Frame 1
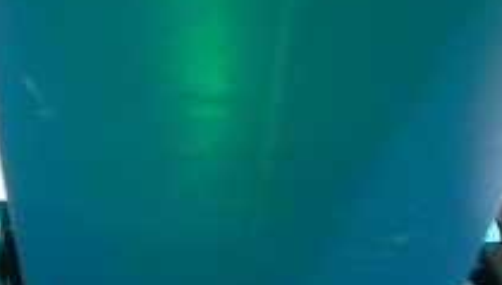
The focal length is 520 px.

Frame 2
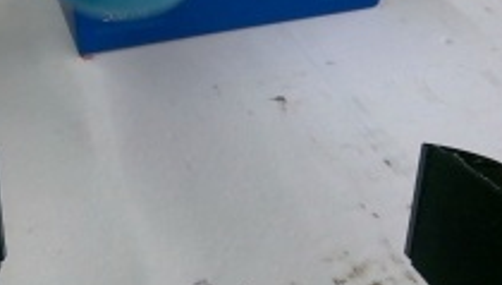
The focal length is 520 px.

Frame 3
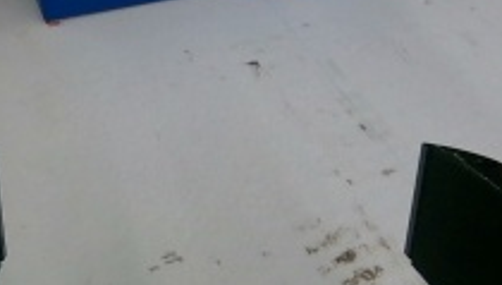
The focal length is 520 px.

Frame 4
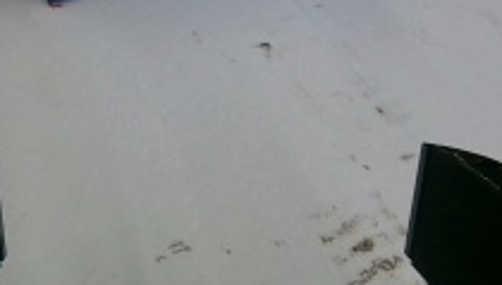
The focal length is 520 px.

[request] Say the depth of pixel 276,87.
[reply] 0.302 meters
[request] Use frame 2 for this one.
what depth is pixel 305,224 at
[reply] 0.285 meters
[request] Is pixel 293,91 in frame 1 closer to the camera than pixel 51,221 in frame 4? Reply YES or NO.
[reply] YES
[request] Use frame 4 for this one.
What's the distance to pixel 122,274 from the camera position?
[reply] 0.215 meters
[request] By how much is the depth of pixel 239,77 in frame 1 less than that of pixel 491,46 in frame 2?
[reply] 0.385 meters
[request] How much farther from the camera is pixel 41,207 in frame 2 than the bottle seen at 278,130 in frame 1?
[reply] 0.213 meters
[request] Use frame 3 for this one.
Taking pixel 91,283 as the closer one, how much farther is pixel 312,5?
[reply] 0.167 meters
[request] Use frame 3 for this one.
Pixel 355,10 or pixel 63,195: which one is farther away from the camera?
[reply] Pixel 355,10
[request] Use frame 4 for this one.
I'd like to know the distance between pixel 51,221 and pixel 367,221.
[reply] 0.145 meters
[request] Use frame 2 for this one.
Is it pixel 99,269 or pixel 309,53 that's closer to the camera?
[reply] Pixel 99,269
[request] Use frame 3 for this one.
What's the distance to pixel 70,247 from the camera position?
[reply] 0.232 meters
